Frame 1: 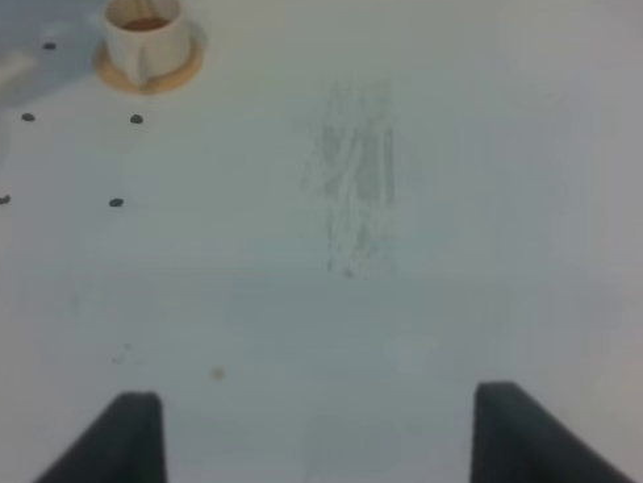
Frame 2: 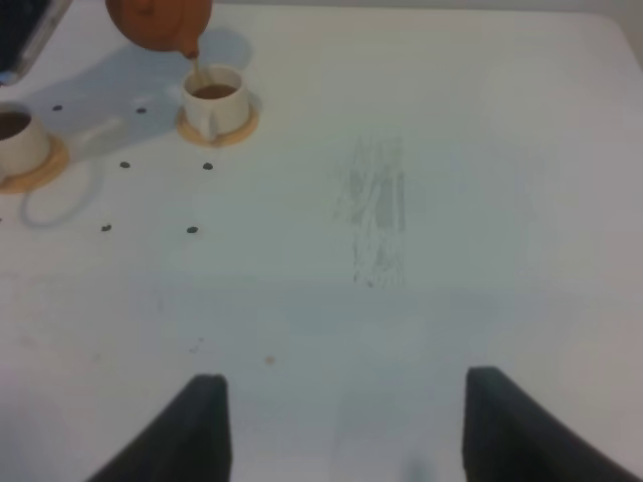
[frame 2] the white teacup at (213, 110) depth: 20.1 inches.
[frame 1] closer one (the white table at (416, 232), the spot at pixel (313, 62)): The white table at (416, 232).
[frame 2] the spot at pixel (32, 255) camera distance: 17.9 inches.
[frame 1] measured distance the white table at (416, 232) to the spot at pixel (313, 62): 6.5 inches.
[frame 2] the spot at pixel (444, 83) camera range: 23.4 inches.
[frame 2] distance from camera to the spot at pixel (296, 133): 21.5 inches.
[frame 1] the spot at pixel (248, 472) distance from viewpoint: 14.2 inches.
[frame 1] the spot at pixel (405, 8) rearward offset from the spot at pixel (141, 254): 6.0 inches.
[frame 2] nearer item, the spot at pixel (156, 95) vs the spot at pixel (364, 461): The spot at pixel (364, 461).
